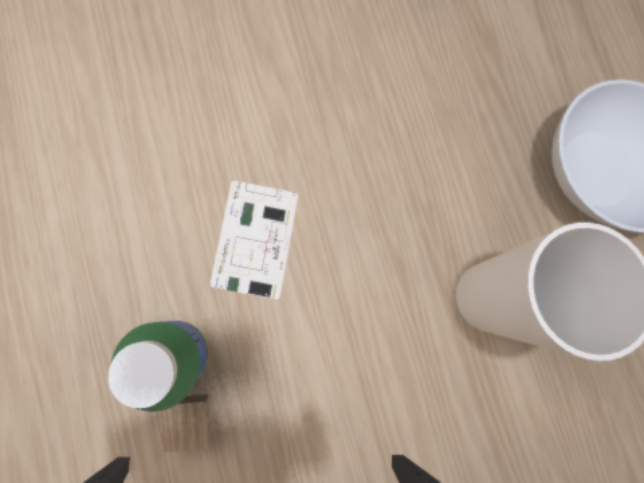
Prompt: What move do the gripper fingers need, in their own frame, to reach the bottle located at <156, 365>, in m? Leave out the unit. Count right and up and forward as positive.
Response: [-0.050, 0.016, 0.061]

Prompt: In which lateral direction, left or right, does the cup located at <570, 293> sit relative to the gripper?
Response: right

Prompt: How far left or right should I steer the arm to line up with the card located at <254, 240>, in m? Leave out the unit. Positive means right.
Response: -0.006

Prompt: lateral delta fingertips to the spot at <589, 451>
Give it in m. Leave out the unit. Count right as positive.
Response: 0.252

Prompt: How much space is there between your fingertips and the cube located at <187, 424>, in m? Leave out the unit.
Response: 0.155

